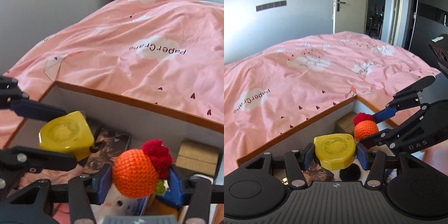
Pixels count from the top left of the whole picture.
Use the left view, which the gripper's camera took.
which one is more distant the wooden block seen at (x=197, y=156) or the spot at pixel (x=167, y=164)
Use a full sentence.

Comparing the spot at pixel (x=167, y=164) and the wooden block seen at (x=197, y=156), the more distant object is the wooden block seen at (x=197, y=156).

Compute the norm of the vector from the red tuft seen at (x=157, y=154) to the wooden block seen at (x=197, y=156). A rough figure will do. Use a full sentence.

From the red tuft seen at (x=157, y=154) to the wooden block seen at (x=197, y=156) it is 14 cm.

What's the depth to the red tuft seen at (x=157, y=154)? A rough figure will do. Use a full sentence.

The camera is separated from the red tuft seen at (x=157, y=154) by 13 cm.

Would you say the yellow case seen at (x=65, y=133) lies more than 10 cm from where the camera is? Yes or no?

yes

